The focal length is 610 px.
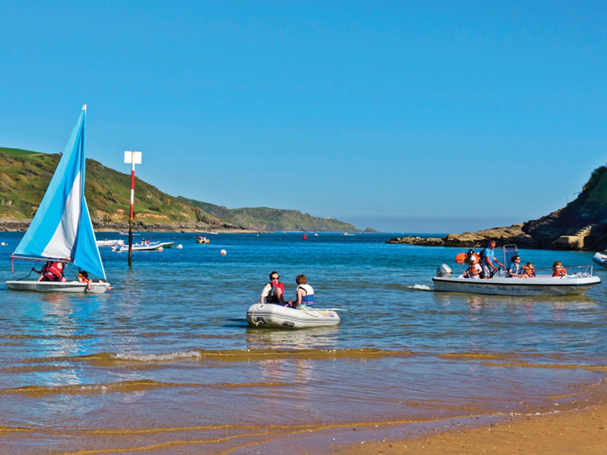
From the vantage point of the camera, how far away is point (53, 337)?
1532 centimetres

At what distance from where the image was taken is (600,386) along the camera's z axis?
35.2 ft

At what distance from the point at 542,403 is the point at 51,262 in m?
22.3

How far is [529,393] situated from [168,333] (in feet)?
31.4

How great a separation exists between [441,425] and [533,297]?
1966 centimetres

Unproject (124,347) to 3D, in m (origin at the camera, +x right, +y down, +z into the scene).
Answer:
(-4.17, 2.79, 14.14)

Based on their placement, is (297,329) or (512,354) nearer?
(512,354)

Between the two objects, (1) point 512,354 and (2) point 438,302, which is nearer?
(1) point 512,354

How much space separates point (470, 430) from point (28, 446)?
18.3 ft

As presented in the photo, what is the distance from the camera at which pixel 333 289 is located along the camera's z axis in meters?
31.0

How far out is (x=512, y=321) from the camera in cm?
1964

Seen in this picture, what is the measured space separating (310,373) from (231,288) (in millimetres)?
19461

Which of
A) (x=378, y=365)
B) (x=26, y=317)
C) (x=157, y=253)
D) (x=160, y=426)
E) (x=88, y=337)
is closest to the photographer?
(x=160, y=426)

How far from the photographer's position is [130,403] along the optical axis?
930 centimetres

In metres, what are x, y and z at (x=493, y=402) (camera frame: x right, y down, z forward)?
(3.00, 2.77, 9.63)

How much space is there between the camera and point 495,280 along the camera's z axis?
2645cm

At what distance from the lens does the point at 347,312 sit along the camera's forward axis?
21.5 m

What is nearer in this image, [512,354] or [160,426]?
[160,426]

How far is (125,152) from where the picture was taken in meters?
42.7

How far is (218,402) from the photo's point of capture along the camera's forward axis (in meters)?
9.51

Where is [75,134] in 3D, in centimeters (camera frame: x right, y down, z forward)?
(-959, -393, 2558)

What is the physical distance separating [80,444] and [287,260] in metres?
57.9

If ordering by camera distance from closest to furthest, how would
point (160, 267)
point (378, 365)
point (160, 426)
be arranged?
1. point (160, 426)
2. point (378, 365)
3. point (160, 267)
